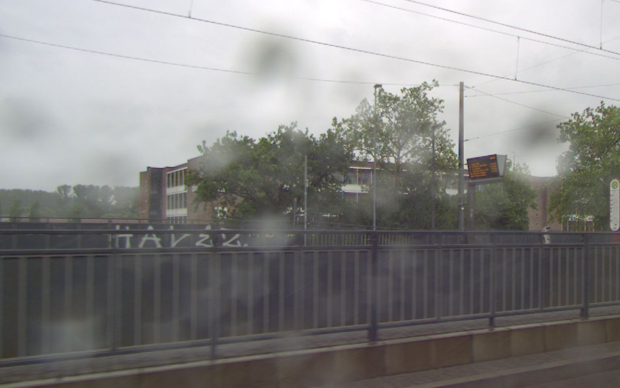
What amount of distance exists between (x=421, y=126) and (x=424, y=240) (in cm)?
1610

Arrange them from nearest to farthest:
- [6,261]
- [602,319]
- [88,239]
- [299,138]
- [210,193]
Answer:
[602,319]
[6,261]
[88,239]
[210,193]
[299,138]

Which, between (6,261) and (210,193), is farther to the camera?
(210,193)

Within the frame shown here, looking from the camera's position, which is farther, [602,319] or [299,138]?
[299,138]

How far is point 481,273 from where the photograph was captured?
526 centimetres

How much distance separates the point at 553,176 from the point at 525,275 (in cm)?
4338

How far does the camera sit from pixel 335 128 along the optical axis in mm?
36009

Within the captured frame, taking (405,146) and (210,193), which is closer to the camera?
(210,193)

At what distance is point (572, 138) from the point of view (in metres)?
42.5

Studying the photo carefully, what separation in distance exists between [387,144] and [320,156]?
4.71 m

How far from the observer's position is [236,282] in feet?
14.2

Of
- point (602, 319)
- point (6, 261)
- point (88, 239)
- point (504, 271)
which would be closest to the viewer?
point (504, 271)

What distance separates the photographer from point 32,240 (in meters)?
14.6

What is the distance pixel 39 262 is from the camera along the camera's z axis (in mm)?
12092

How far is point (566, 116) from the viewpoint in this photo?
152 ft

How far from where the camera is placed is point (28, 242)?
1453cm

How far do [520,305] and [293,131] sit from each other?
96.1 feet

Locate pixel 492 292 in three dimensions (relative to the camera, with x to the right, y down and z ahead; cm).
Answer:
(190, 99, 534)

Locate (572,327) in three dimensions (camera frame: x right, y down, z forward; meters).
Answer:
(2.92, 1.42, 5.57)

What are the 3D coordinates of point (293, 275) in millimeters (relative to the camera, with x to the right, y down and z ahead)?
(-127, 647, 4460)

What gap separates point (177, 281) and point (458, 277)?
2.76 m

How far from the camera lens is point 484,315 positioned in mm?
5406

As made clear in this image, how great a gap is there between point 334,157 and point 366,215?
4.17 meters
